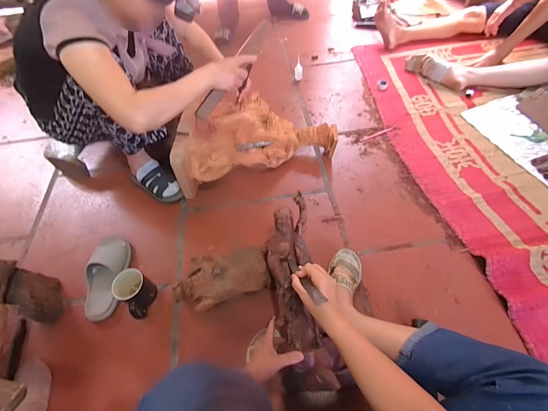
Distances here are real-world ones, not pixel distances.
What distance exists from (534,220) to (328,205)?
2.044ft

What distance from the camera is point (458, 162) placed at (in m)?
0.970

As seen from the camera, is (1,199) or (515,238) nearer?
(515,238)

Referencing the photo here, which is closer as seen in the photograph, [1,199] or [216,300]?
[216,300]

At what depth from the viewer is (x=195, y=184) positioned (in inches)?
36.90

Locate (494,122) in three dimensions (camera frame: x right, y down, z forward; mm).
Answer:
(873, -327, 1071)

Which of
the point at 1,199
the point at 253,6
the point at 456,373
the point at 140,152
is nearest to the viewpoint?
the point at 456,373

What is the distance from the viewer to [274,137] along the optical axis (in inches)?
38.20

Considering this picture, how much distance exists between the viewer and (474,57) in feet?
4.227

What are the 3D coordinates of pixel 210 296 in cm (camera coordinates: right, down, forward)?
(-16.2, 23.1, 69.3)

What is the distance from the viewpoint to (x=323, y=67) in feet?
4.456

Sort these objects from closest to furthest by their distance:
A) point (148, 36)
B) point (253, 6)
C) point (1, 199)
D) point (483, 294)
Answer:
1. point (483, 294)
2. point (148, 36)
3. point (1, 199)
4. point (253, 6)

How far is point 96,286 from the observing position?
76.0 cm

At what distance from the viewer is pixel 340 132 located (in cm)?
110.9

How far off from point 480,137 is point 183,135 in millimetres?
1083

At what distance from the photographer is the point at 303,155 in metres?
1.042

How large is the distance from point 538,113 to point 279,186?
102.3 cm

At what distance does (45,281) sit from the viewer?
29.89 inches

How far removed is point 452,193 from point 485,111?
1.638 ft

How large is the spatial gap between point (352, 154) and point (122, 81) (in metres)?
0.772

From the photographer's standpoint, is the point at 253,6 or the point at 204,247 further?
the point at 253,6

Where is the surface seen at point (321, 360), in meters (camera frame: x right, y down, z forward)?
(0.097, 0.321, 0.560)

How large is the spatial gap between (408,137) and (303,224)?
2.123 feet
